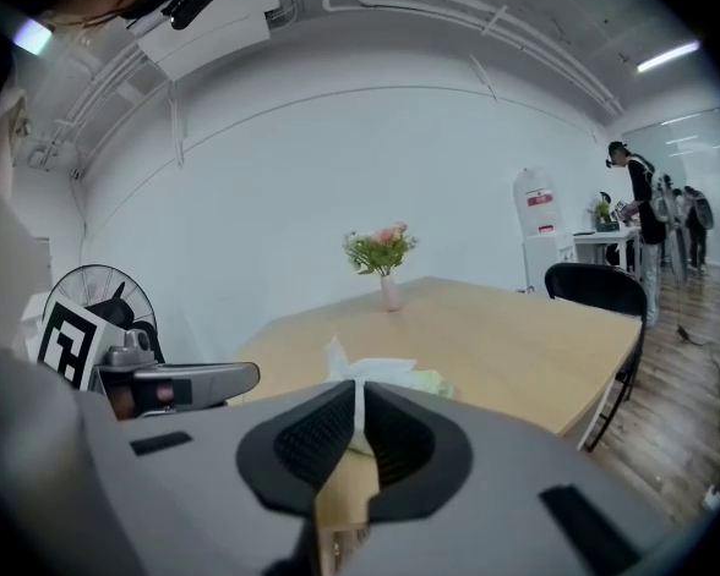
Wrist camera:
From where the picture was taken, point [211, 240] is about 959 mm away.
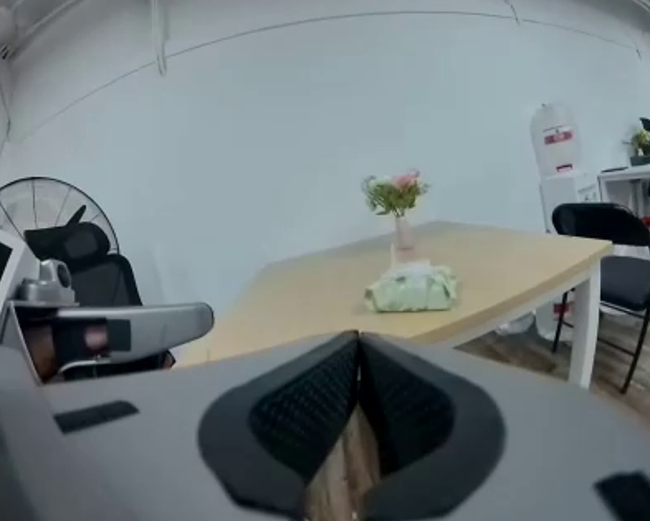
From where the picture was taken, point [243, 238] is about 1337 mm away.
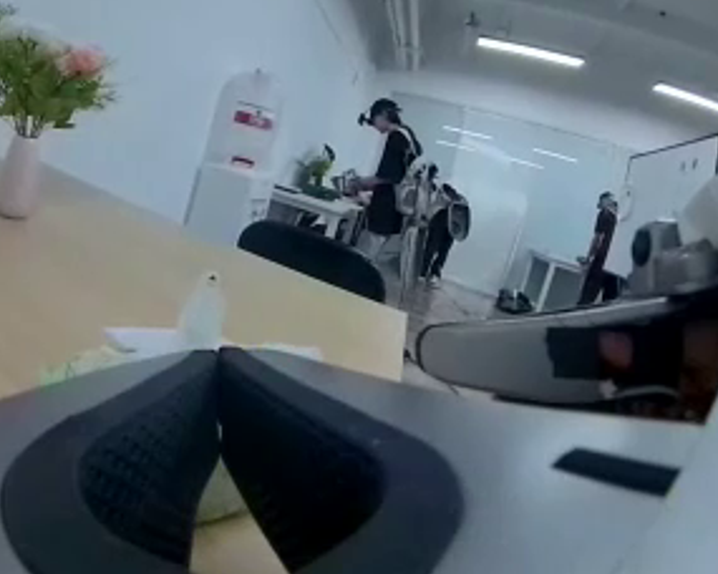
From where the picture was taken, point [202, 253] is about 605 mm away.
